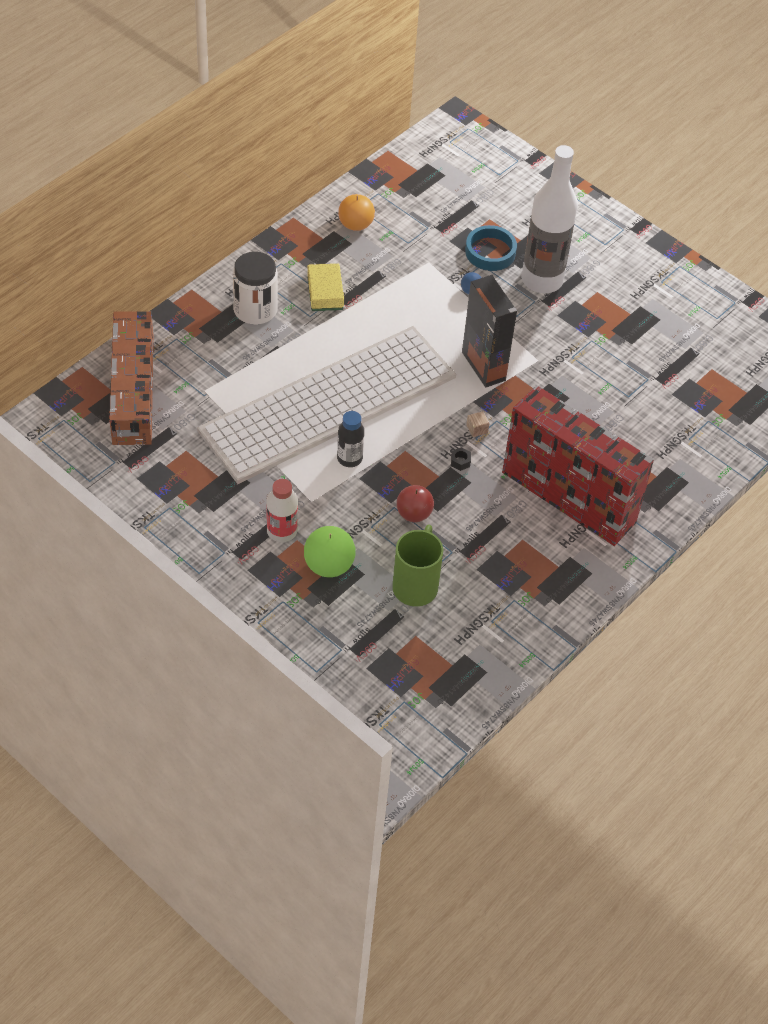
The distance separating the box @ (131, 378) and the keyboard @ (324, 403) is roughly 0.32 m.
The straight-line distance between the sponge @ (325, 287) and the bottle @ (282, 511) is 0.53 m.
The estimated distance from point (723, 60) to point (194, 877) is 2.94 m.
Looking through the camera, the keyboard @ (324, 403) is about 2.98 m away.
